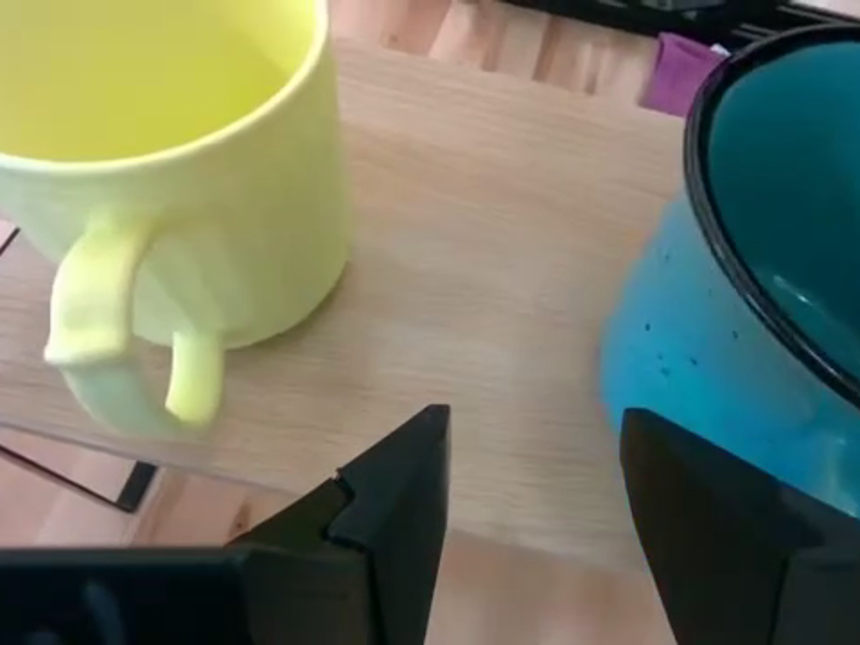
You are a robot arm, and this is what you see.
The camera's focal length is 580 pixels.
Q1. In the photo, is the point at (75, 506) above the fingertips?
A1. no

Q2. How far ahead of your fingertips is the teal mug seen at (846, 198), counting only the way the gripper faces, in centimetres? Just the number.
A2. 7.4

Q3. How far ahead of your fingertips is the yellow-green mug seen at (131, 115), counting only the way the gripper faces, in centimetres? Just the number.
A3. 8.5

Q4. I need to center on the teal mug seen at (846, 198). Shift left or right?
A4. right

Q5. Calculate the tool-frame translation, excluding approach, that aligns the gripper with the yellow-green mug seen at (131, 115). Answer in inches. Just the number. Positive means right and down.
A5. -4.5, -2.2

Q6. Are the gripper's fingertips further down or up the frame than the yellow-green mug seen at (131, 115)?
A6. down

